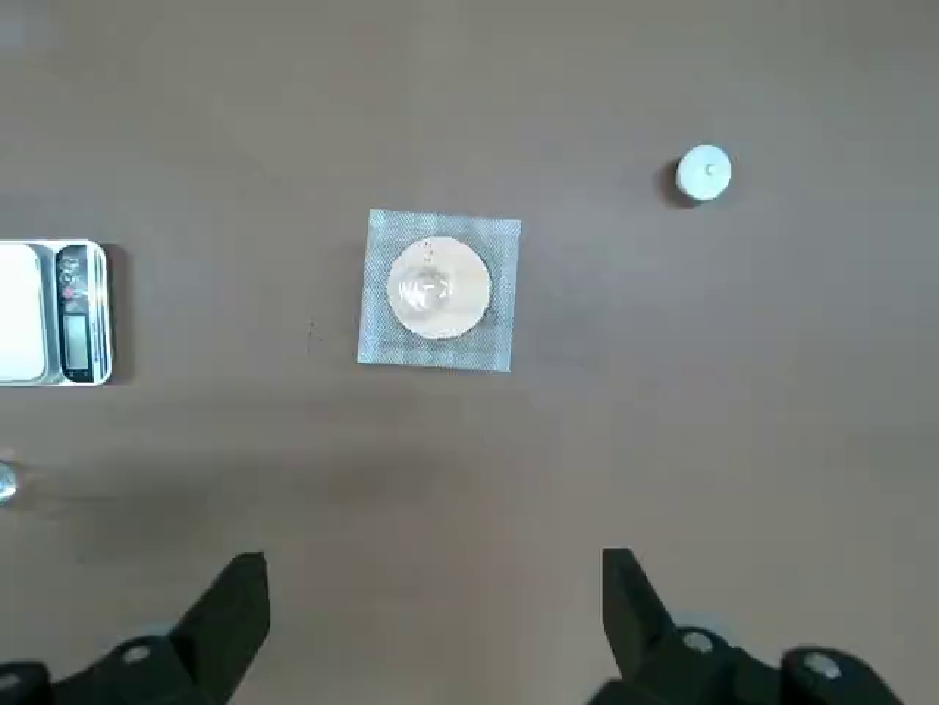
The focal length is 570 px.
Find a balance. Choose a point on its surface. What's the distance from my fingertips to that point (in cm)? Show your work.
Where the fingertips would meet: at (440, 554), depth ≈ 15.6 cm
Balance: at (53, 279), depth ≈ 56.9 cm
Ahead = object depth - fingertip depth = 56.9 - 15.6 = 41.3 cm
Right of the fingertips ≈ -41.4 cm
Down from the fingertips ≈ -13.0 cm
Distance = √(ahead² + right² + down²) = √(41.3² + (-41.4)² + (-13.0)²) = 59.9 cm
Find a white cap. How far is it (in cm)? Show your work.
Pixel: (702, 176)
Edge pixels: (677, 173), (731, 173)
Size in pixels = 731 - 677 = 54 px
Real size ≈ 5.2 cm
Depth = focal length × real size / size in pixels = 570 × 5.2 / 54 = 54.9 cm
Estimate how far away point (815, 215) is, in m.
0.585
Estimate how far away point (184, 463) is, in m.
0.606
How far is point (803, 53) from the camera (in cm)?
57.4
